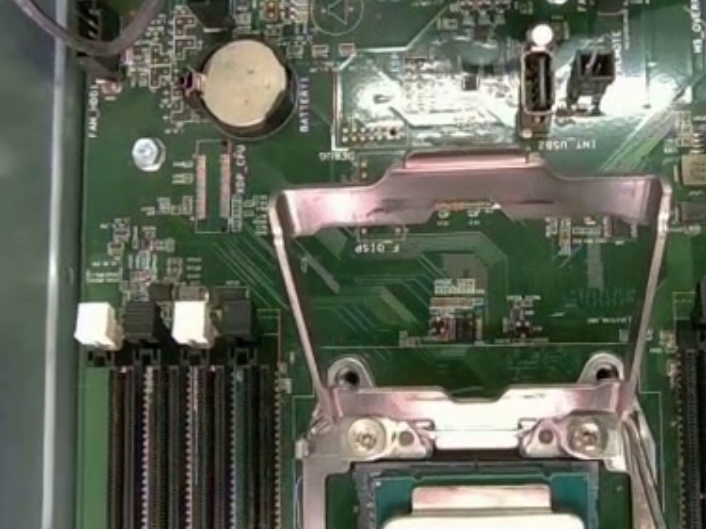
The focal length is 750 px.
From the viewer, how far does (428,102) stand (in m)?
0.17

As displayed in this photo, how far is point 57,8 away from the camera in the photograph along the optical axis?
0.18 metres

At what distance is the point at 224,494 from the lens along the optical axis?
16.5cm

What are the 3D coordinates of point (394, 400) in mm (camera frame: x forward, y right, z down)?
(154, 9, 28)

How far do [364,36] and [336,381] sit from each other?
0.258ft

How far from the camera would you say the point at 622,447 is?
5.85 inches

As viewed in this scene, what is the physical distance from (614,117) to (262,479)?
111mm

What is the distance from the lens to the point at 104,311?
0.517 feet

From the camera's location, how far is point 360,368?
16.3 cm

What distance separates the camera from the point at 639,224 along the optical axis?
0.16 m

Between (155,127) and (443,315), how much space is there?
8.0 centimetres

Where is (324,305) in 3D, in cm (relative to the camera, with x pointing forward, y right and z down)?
(16.8, -0.6, 0.9)

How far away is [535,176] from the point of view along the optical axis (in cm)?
16.1

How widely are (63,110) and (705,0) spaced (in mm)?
147

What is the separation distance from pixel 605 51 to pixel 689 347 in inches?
2.55

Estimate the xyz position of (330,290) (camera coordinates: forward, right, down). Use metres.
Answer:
(0.168, -0.005, 0.006)

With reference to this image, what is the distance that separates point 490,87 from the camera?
16.7cm

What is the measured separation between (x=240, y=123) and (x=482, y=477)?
93 millimetres
